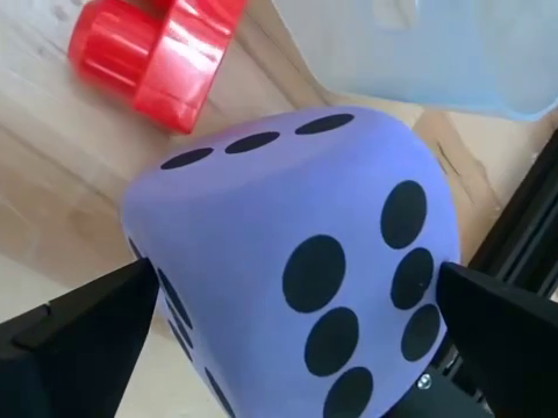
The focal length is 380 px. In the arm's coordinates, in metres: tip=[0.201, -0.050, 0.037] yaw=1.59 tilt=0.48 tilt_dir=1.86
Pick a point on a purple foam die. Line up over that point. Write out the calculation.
Purple foam die: pixel (286, 256)
Spot straight below the gripper: (299, 274)
Error right in the picture ≈ -0.019 m
Error up in the picture ≈ 0.016 m
Picture right, in the arm's axes = (cos(yaw), sin(yaw)) = (cos(1.59), sin(1.59)) = (-0.019, 1.000)
Picture up, in the arm's axes = (-sin(yaw), cos(yaw)) = (-1.000, -0.019)
Move = error right × picture right + error up × picture up = -0.019 × (-0.019, 1.000) + 0.016 × (-1.000, -0.019) = (-0.016, -0.019) m
New position = tip + move = (0.201, -0.050) + (-0.016, -0.019) = (0.185, -0.069) m
Distance to move = √((-0.016)² + (-0.019)²) = 0.025 m
Already lined up (within 0.02 m)? 0.025 ≥ 0.02, so no
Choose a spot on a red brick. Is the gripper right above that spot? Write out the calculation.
Red brick: pixel (152, 52)
Spot straight below the gripper: (299, 274)
Error right in the picture ≈ -0.033 m
Error up in the picture ≈ 0.062 m
Picture right, in the arm's axes = (cos(yaw), sin(yaw)) = (cos(1.59), sin(1.59)) = (-0.019, 1.000)
Picture up, in the arm's axes = (-sin(yaw), cos(yaw)) = (-1.000, -0.019)
Move = error right × picture right + error up × picture up = -0.033 × (-0.019, 1.000) + 0.062 × (-1.000, -0.019) = (-0.061, -0.034) m
New position = tip + move = (0.201, -0.050) + (-0.061, -0.034) = (0.140, -0.084) m
Distance to move = √((-0.061)² + (-0.034)²) = 0.070 m
Lined up (within 0.02 m)? 0.070 ≥ 0.02, so no
